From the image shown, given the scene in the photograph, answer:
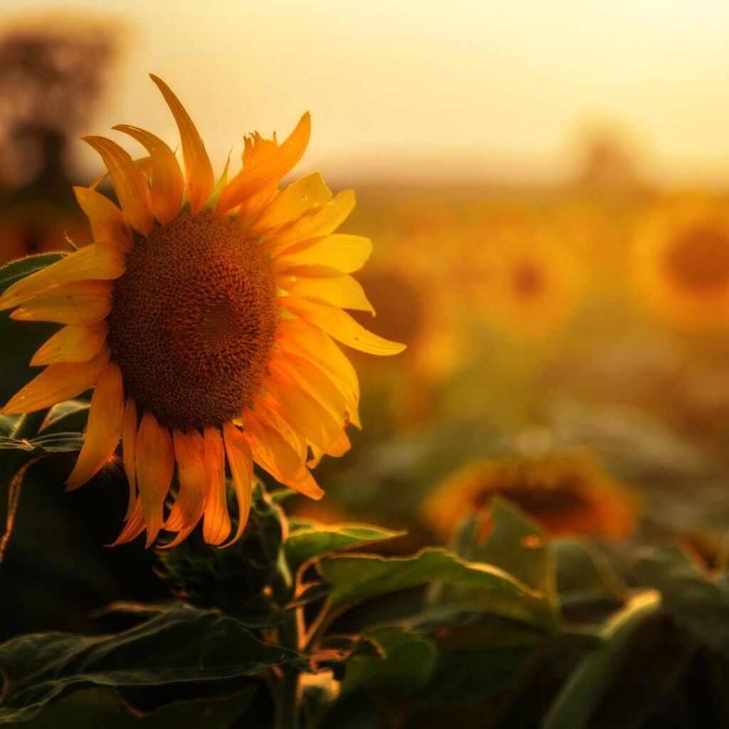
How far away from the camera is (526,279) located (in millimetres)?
4406

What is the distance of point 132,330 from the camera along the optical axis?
67 cm

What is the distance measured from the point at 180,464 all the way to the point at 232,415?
0.19ft

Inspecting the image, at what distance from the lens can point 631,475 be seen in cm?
252

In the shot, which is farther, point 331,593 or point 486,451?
point 486,451

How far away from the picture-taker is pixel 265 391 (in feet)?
2.40

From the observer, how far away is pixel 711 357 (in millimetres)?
4012

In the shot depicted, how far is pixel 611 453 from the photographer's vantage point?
8.50ft

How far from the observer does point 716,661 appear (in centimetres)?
101

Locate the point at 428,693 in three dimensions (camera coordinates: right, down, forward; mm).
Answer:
(58, 301, 928)

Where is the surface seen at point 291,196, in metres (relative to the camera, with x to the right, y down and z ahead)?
(-0.05, -0.12, 0.70)

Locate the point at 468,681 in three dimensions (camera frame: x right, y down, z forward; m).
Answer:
(0.09, 0.29, 0.92)

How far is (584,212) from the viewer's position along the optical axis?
6.07 m

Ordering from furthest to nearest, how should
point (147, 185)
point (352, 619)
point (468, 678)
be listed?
point (352, 619)
point (468, 678)
point (147, 185)

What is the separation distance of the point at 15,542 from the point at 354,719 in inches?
29.1

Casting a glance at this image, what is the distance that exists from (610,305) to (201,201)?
553 cm

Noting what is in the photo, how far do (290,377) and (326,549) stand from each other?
0.41 feet

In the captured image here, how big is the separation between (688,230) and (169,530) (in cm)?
350

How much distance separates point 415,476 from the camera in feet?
8.25

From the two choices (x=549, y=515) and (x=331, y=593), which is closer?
(x=331, y=593)

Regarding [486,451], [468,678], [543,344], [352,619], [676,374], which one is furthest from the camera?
[543,344]

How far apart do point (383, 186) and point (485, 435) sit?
26.5 ft

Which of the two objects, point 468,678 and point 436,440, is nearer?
point 468,678
